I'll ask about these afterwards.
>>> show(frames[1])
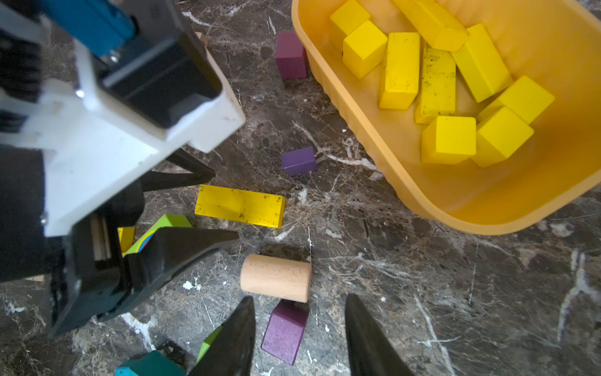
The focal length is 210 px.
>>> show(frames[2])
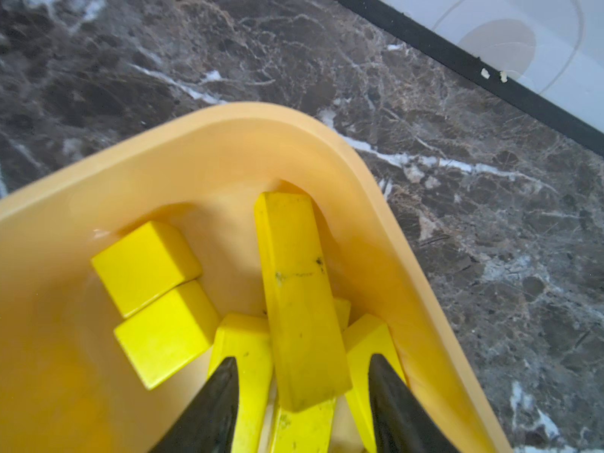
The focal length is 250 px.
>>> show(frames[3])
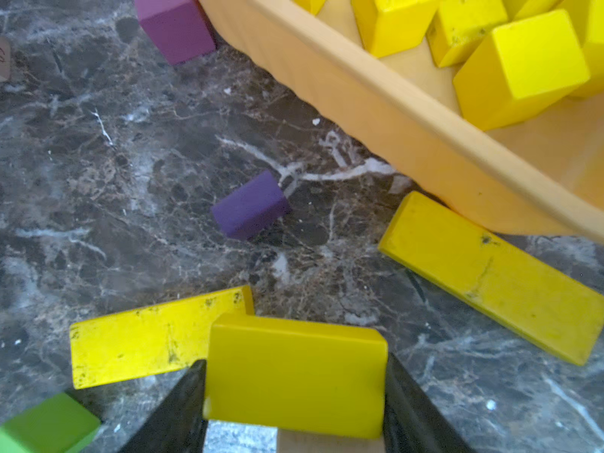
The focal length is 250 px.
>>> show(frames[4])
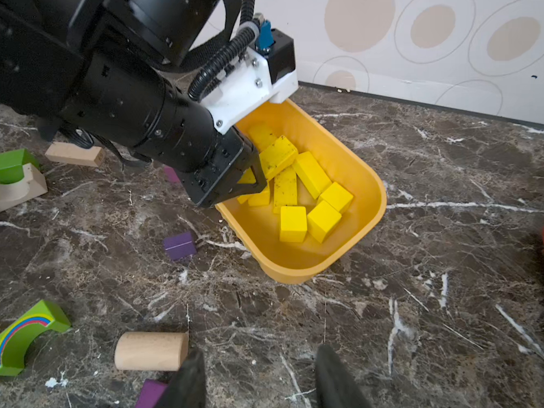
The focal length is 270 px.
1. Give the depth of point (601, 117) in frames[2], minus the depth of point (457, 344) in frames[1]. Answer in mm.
31
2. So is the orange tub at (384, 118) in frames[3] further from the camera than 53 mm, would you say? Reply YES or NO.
YES
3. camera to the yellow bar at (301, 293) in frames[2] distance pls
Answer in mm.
118
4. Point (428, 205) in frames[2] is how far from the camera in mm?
169
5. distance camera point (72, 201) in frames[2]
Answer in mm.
84
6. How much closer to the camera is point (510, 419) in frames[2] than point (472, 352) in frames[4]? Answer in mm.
121
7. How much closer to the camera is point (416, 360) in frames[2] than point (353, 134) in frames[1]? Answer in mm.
97
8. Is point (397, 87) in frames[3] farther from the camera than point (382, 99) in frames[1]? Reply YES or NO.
NO
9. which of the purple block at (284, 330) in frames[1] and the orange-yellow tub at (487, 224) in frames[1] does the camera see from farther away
purple block
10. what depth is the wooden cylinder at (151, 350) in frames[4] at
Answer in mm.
243
